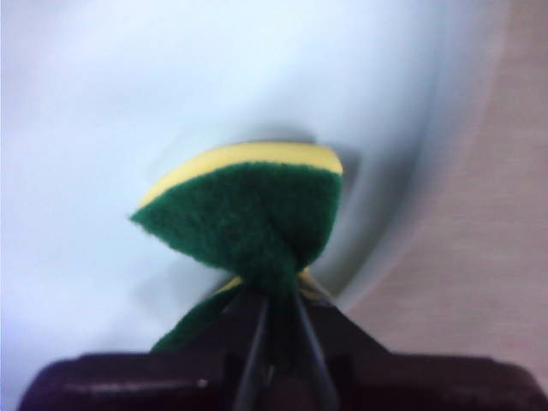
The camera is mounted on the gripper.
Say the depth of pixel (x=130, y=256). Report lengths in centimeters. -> roughly 18.6 cm
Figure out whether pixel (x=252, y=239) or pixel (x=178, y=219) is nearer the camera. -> pixel (x=252, y=239)
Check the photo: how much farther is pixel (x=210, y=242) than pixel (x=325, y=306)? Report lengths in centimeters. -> roughly 5.1 cm
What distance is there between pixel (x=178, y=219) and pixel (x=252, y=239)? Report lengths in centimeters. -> roughly 4.8 cm
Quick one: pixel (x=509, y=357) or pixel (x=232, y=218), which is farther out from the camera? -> pixel (x=509, y=357)
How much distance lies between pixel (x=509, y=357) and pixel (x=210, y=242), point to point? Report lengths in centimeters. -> roughly 21.1 cm
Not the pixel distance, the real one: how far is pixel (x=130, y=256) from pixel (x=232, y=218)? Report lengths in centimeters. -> roughly 6.7 cm
